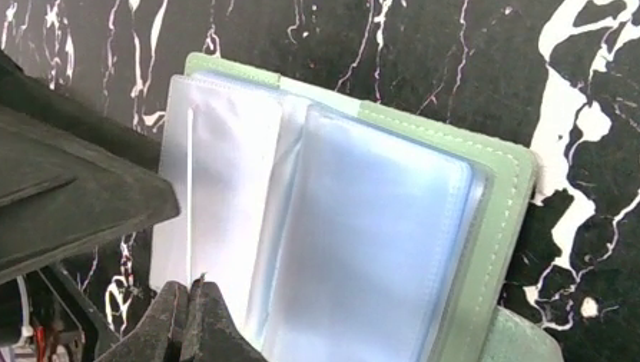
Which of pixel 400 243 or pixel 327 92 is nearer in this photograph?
pixel 400 243

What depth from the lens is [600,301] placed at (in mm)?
154

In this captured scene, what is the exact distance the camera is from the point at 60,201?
188 mm

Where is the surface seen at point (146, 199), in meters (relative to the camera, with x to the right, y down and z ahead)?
(-0.056, 0.006, 0.195)

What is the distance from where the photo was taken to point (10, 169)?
0.182 m

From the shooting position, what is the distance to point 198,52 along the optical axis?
10.45 inches

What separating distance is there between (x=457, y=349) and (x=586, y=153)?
6.1 centimetres

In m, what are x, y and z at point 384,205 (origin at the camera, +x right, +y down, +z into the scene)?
(0.018, 0.007, 0.187)

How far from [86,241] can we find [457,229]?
0.113 metres

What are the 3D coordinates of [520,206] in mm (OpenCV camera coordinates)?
(49, 7, 163)

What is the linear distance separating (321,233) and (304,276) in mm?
17

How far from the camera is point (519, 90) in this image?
16.7 centimetres

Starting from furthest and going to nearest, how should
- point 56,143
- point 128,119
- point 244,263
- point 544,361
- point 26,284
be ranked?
1. point 26,284
2. point 128,119
3. point 244,263
4. point 56,143
5. point 544,361

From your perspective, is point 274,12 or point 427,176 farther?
point 274,12

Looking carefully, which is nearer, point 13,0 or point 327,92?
point 327,92

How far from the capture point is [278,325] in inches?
8.70

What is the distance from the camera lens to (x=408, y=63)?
0.624 ft

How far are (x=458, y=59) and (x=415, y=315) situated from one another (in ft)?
0.237

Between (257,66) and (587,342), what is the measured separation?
5.73 inches

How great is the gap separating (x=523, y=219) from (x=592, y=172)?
2.0 centimetres

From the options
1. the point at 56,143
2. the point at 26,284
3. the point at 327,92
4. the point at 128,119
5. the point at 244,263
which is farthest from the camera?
the point at 26,284

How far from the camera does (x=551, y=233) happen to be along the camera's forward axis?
162mm

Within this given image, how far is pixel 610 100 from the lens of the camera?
0.152 meters
